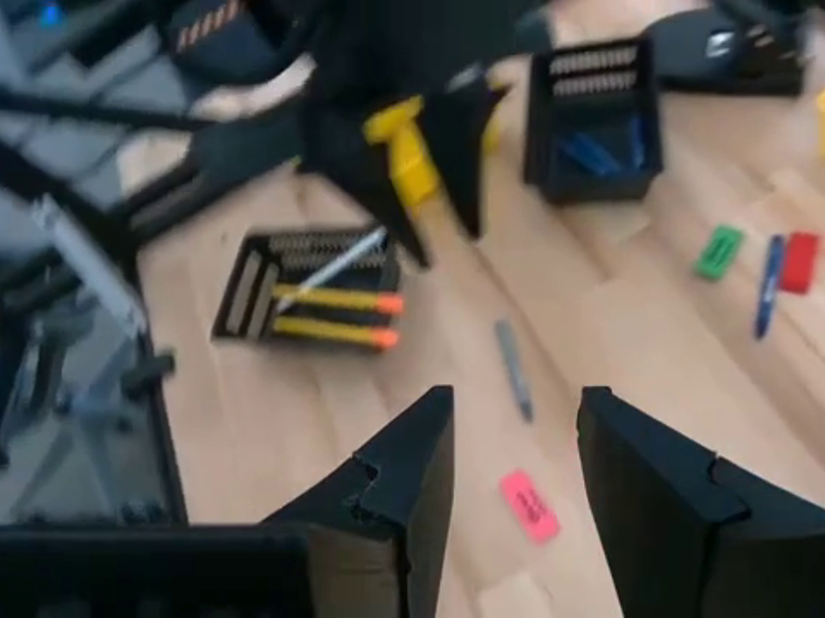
(1) If this photo were printed and then turned round through a full circle, which side would the red eraser at column 796, row 275 be on, left or right?
Solution: Right.
(2) To look directly at the red eraser at column 796, row 275, should a person sharing the camera's viewpoint turn right or left?
Solution: Right.
(3) Should a centred tool travel away from or towards the right side of the frame to grab the green eraser at column 721, row 251?
Solution: Towards.
